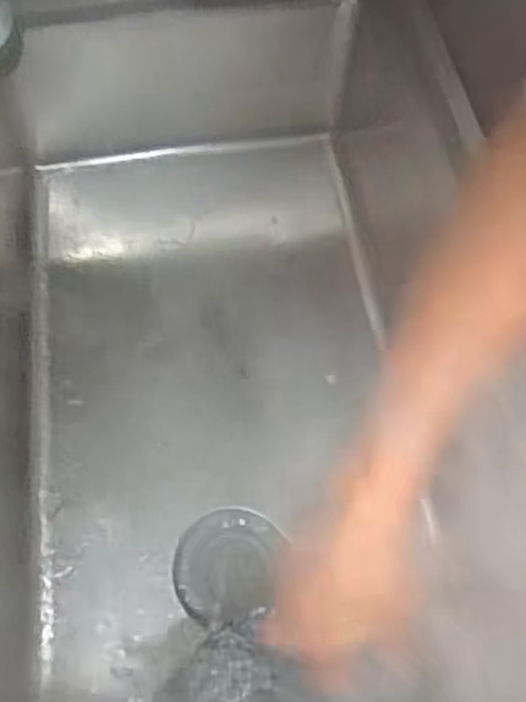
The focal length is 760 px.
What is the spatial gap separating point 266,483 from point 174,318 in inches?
8.49

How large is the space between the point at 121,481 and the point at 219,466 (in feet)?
0.340

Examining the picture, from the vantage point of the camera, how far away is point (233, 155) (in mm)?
1008

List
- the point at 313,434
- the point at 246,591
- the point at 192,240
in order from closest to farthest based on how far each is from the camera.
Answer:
the point at 246,591, the point at 313,434, the point at 192,240

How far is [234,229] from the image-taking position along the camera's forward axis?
37.98 inches

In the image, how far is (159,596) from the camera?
0.756 meters

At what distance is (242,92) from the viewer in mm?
924

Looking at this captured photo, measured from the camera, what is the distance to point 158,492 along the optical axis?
0.803 m

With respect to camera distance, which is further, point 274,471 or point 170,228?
point 170,228

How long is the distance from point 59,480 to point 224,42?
52.0 cm

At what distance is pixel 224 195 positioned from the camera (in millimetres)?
1053

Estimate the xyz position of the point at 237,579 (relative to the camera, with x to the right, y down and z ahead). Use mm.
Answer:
(-26, 219, 769)

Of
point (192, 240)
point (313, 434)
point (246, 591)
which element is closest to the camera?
point (246, 591)

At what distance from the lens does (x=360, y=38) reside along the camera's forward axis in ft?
2.881

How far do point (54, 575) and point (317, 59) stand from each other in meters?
0.642

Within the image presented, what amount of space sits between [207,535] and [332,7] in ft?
1.921

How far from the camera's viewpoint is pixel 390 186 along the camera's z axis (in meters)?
1.031

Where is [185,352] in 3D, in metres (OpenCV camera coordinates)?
(-0.089, 0.002, 0.871)

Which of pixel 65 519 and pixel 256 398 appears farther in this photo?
pixel 256 398

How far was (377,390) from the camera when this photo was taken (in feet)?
2.840

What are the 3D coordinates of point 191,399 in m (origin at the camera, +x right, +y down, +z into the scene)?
(-0.080, 0.053, 0.854)

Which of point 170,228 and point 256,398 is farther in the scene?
point 170,228

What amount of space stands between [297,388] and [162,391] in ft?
0.498
